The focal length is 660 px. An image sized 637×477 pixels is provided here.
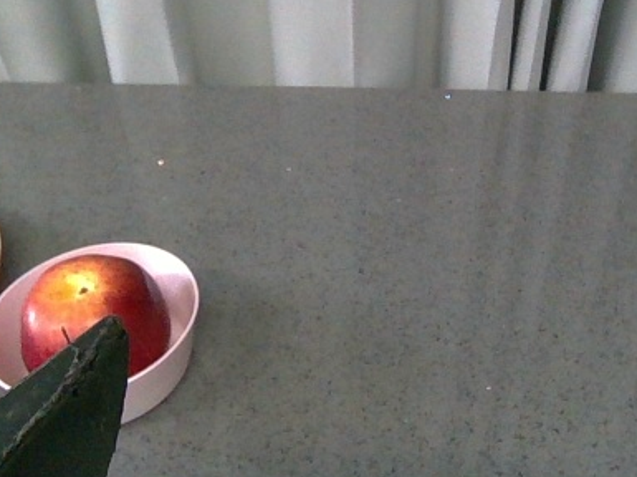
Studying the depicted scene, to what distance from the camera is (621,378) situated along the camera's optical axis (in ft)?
1.29

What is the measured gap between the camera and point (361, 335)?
42.7 centimetres

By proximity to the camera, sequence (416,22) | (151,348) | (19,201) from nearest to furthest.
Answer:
(151,348), (19,201), (416,22)

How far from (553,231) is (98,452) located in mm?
465

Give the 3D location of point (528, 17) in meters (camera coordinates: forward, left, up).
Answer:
(0.636, -0.211, 0.221)

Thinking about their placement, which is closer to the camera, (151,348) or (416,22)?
(151,348)

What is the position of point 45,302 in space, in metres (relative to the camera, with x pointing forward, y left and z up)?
(0.351, 0.141, -0.032)

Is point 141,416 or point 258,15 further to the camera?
point 258,15

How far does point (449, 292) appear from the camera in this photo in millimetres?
455

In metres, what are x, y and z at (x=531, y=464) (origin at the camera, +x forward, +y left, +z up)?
(0.350, -0.112, -0.118)

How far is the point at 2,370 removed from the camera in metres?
0.37

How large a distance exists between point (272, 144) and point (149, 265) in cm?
22.8

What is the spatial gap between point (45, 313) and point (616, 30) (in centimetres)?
59.8

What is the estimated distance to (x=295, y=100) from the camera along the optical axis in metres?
0.71

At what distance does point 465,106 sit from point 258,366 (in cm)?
40.0

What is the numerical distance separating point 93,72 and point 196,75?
0.13m

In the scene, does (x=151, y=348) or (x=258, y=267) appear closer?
(x=151, y=348)

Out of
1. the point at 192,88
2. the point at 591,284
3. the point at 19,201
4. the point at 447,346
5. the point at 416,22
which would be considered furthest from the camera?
the point at 192,88

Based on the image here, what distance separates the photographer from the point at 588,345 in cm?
41.2

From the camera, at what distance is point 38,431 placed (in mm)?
78

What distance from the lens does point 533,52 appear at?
2.157 ft

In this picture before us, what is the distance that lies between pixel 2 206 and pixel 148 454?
0.29 metres

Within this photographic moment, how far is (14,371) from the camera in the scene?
0.38 metres
